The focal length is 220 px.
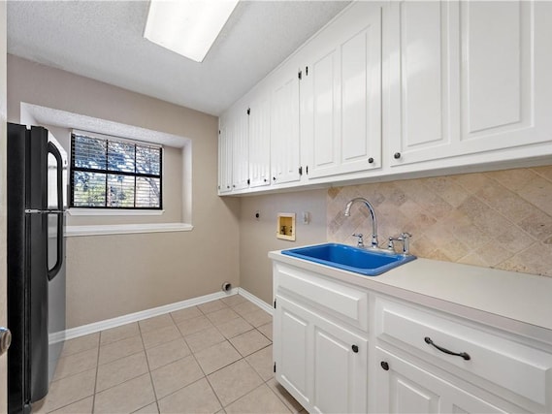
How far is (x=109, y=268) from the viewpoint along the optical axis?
235 centimetres

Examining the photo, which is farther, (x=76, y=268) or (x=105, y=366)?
(x=76, y=268)

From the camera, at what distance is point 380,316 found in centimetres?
90

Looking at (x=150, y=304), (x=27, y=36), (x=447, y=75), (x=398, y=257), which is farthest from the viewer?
(x=150, y=304)

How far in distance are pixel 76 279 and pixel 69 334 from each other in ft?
1.63

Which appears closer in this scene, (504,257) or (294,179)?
(504,257)

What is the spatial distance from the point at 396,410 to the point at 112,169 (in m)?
3.59

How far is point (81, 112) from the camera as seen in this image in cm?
214

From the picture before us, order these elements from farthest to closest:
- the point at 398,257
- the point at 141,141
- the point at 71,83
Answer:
the point at 141,141
the point at 71,83
the point at 398,257

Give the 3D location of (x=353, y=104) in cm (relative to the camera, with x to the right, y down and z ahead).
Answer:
(46, -61, 128)

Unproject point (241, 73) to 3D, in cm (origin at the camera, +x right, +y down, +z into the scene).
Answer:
(-31, -123, 201)

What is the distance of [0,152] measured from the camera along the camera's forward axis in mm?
837

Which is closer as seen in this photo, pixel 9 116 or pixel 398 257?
pixel 398 257

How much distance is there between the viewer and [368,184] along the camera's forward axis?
1597 mm

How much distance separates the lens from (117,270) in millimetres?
2390

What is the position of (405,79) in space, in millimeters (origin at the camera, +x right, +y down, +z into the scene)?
(632, -620, 1044)

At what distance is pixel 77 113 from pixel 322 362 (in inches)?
114

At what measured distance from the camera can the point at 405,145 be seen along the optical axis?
1.07 m

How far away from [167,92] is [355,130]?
2.13 meters

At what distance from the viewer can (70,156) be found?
8.66 feet

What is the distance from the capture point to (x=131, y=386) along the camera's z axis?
5.06 feet

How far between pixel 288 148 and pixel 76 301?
252 cm

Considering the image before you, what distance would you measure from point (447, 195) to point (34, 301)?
2.45m
